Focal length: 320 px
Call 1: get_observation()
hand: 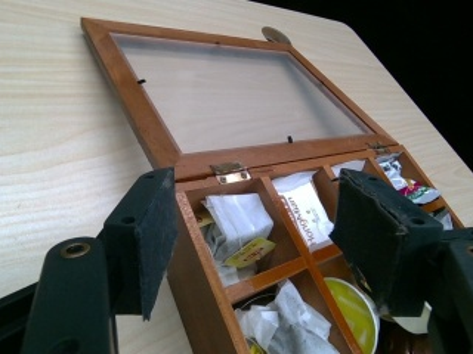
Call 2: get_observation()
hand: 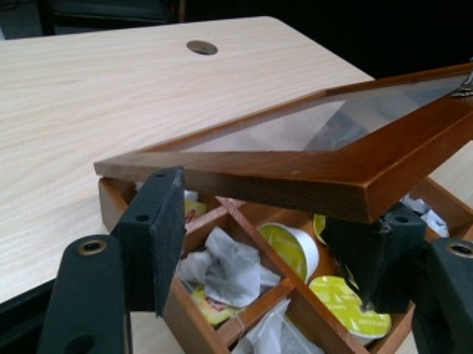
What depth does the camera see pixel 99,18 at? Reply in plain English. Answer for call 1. The photo places pixel 99,18 at a depth of 30.3 cm.
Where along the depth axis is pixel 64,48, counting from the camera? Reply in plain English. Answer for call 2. From where the picture was taken, pixel 64,48 is about 41.1 cm away.
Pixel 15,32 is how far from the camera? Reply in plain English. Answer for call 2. Pixel 15,32 has a depth from the camera of 150.6 cm.
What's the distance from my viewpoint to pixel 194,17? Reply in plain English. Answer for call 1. In camera coordinates, pixel 194,17 has a depth of 38.3 cm.
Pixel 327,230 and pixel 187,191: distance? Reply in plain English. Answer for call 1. The segment joining pixel 327,230 and pixel 187,191 has a length of 11.1 cm.
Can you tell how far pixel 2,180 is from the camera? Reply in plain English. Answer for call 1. Pixel 2,180 lies at roughly 18.5 cm from the camera.
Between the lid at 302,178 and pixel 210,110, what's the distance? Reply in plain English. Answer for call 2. In the real scene, the lid at 302,178 and pixel 210,110 are separated by 32.8 cm, point to point.
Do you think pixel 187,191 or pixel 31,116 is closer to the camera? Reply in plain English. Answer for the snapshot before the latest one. Pixel 187,191 and pixel 31,116 differ in depth, and the closer of them is pixel 187,191.
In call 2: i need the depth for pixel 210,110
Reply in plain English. Pixel 210,110 is at a depth of 39.2 cm.
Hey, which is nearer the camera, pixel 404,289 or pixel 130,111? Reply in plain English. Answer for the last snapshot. Between pixel 404,289 and pixel 130,111, the one more in the foreground is pixel 404,289.
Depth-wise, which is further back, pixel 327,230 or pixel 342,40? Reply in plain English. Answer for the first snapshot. Ranking pixel 327,230 and pixel 342,40 by depth, the farther comes out as pixel 342,40.
